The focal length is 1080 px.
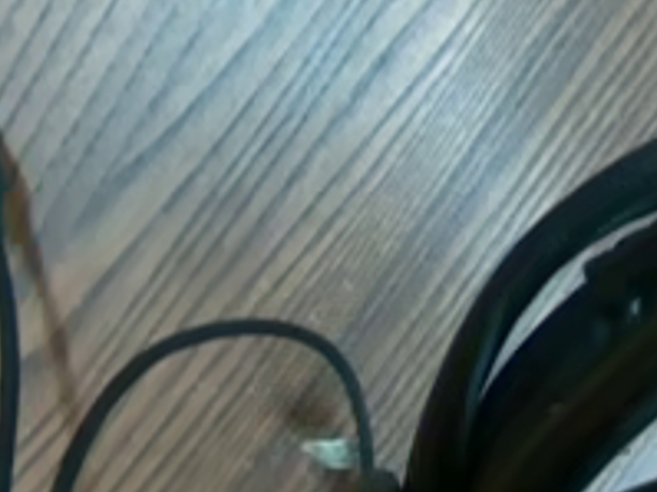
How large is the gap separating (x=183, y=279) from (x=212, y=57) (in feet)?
0.192

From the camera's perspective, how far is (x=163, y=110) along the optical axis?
28.7 centimetres

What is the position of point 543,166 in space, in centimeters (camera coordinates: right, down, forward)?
(5.9, -2.2, 28.8)

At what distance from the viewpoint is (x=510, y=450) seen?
0.089 metres

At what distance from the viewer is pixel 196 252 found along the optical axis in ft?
0.949

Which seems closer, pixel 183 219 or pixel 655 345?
pixel 655 345

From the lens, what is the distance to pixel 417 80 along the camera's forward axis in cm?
28.6

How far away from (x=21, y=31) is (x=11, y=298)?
0.226 feet

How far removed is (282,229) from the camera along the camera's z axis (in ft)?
0.948

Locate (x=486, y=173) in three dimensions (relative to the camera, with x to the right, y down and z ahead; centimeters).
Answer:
(4.3, -2.0, 28.8)

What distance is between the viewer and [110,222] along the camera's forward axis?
289mm

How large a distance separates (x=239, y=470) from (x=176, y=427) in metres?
0.020

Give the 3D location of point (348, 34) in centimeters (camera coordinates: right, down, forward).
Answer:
(0.6, -5.7, 28.5)

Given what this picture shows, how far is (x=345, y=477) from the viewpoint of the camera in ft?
0.962

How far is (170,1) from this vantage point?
285 mm

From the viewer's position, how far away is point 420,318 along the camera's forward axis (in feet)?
0.953

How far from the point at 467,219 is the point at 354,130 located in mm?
38

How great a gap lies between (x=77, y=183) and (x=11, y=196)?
1.7cm

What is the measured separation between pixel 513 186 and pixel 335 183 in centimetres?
4.8

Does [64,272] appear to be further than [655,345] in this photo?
Yes
